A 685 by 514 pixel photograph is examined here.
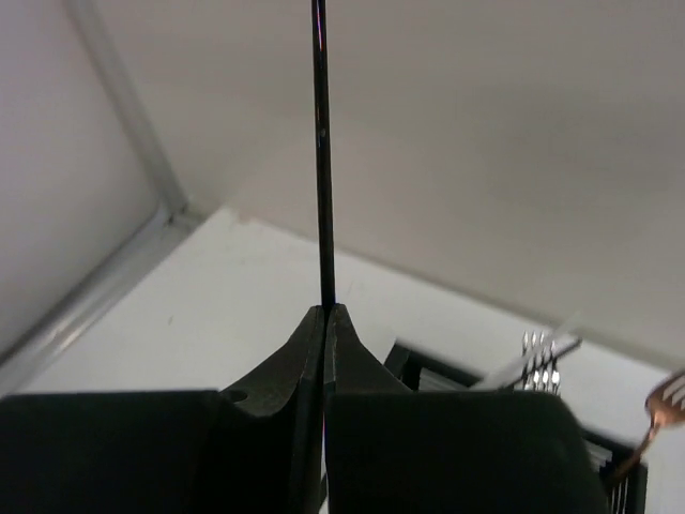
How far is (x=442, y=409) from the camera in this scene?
3.3 cm

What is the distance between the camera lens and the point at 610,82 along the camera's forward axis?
0.318 meters

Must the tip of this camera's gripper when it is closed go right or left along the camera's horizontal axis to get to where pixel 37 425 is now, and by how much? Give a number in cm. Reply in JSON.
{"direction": "left", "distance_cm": 1.8}

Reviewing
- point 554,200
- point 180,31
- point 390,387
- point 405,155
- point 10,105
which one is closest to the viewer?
point 390,387

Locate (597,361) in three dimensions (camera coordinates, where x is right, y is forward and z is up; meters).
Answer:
(0.299, 0.495, -0.120)

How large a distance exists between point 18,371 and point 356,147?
1.771 feet

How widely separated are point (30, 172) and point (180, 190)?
224 millimetres

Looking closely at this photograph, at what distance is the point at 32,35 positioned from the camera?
0.539 metres

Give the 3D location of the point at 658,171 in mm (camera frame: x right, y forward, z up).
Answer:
(260, 345, 73)

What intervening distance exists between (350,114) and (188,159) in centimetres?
33.6

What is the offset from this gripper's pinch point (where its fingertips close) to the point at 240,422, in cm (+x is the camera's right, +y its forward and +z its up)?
(-0.5, -10.8, 0.3)

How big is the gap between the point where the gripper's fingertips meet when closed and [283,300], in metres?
0.449

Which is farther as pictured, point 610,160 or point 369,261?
point 369,261

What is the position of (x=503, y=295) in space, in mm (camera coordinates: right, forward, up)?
(202, 536, -44)

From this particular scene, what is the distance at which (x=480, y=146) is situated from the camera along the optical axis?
410 mm

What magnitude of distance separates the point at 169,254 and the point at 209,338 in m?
0.205

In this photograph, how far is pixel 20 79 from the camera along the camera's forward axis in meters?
0.543

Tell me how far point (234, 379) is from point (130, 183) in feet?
1.464

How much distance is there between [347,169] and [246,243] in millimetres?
235

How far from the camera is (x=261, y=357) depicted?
531 mm

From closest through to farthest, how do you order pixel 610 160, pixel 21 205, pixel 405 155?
pixel 610 160 < pixel 405 155 < pixel 21 205

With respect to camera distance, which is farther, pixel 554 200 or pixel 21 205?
pixel 21 205

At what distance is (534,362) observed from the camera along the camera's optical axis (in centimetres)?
32.3

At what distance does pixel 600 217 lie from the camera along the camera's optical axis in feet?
1.305

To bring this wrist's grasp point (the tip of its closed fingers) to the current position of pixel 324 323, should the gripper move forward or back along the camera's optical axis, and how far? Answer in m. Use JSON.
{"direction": "back", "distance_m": 0.026}

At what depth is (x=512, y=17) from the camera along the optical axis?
32.0 centimetres

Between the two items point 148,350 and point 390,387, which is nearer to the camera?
point 390,387
